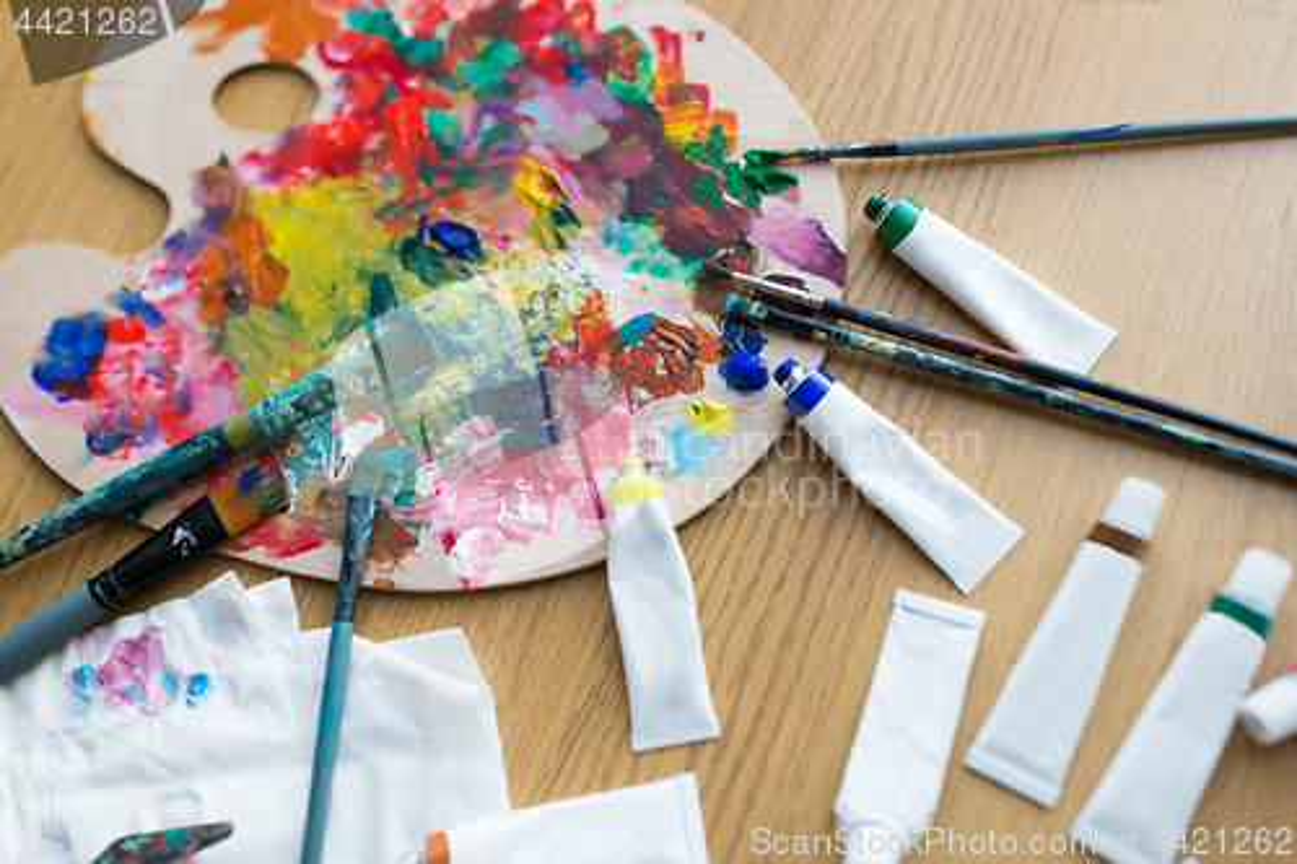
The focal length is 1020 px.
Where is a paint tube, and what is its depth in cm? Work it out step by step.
Position in the image: (1067, 655)
Edges: (1010, 787), (1147, 481)
Span in the image = sqrt((1147 - 1010)**2 + (787 - 481)**2) = 335 px
Physical span ~ 10.0 cm
Distance from the camera = focal length * physical span / span in the image = 1020 * 10.0 / 335 = 30.4 cm
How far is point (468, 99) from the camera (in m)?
0.380
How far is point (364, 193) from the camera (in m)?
0.368
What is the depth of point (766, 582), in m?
0.324
